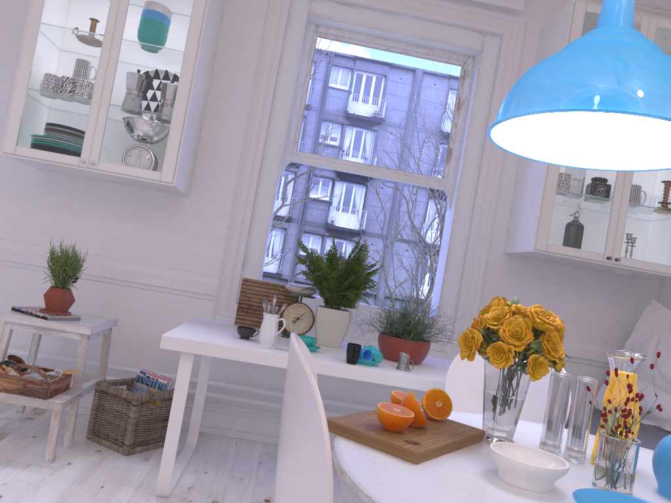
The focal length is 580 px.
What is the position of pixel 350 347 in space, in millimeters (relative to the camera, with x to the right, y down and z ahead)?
(60, 372, 2250)

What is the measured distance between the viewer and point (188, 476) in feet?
8.08

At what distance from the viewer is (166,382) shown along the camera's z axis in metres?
2.80

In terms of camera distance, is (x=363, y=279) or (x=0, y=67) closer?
(x=363, y=279)

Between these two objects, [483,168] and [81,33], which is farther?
[483,168]

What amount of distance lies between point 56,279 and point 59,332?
0.24m

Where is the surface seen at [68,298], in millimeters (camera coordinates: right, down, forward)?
(-1223, 218, 2660)

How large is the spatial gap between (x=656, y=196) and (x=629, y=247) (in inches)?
11.8

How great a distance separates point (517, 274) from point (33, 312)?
2499 millimetres

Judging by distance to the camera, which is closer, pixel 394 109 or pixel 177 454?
pixel 177 454

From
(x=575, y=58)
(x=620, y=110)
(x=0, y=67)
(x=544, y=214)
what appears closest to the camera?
(x=620, y=110)

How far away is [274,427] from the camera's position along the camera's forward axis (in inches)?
125

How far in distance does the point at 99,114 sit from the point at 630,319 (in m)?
3.07

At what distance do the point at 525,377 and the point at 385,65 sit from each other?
2.51 meters

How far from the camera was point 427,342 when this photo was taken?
2.55 m

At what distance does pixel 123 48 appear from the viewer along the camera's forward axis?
9.15 ft

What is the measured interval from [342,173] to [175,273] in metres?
3.72

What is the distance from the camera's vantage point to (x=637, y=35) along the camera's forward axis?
1424mm

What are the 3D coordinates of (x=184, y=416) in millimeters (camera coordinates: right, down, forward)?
(-815, 890, 3137)

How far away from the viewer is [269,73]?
323 centimetres

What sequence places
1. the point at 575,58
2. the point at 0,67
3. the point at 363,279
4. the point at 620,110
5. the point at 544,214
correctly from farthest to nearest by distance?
the point at 0,67, the point at 544,214, the point at 363,279, the point at 575,58, the point at 620,110

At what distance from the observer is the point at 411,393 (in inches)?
50.6

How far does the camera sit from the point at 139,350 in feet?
10.3
